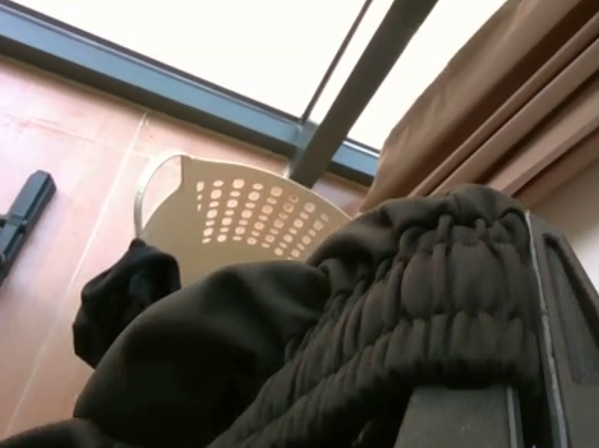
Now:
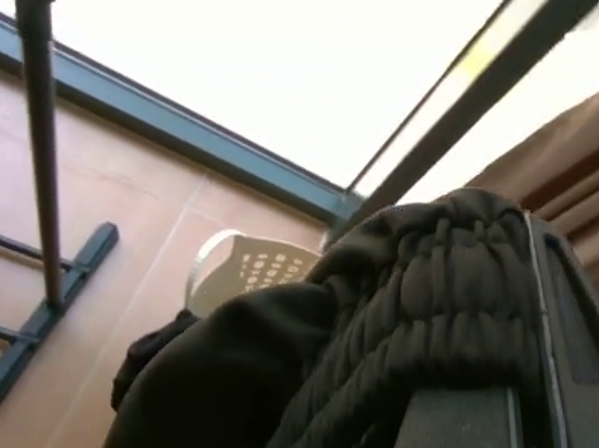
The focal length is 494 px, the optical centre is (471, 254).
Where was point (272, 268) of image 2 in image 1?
[231, 197]
